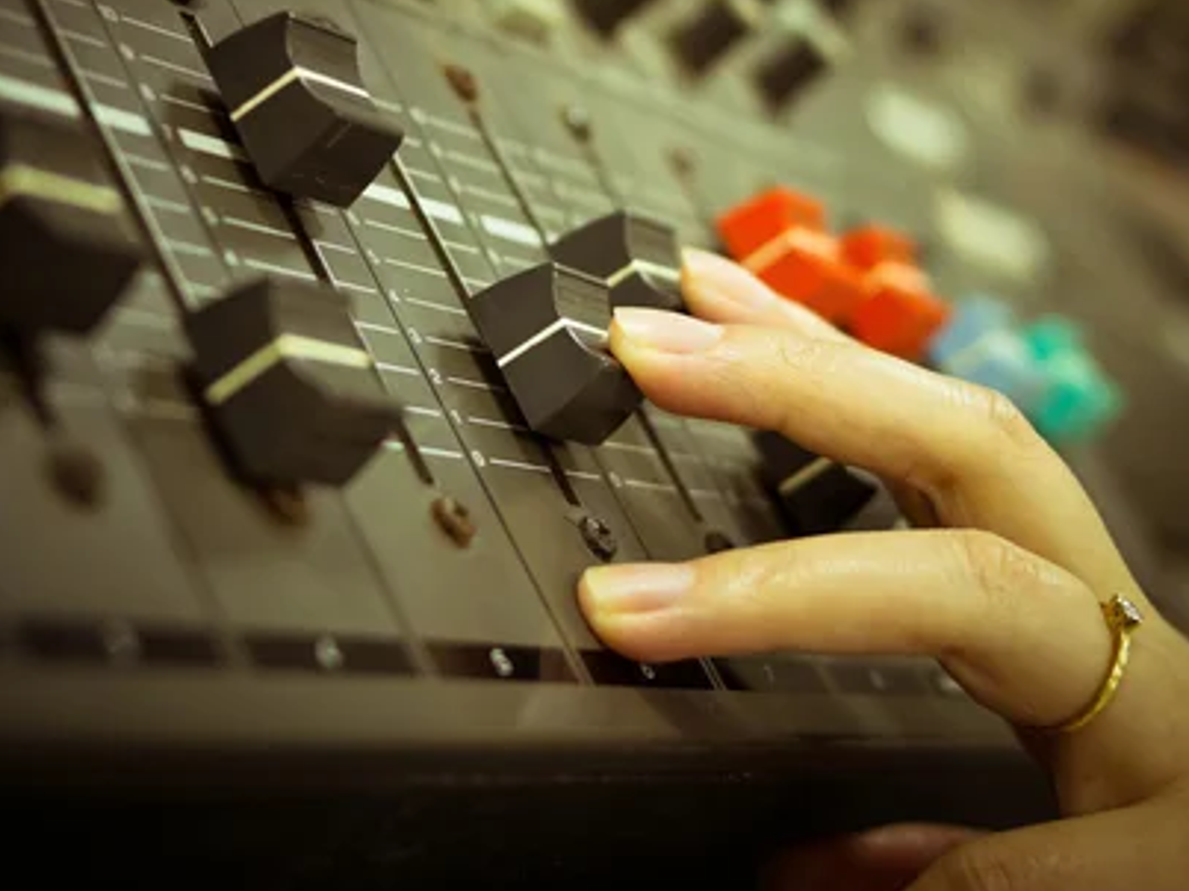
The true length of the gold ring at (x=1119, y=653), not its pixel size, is 1.8 centimetres.
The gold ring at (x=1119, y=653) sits 30.2 centimetres from the camera.
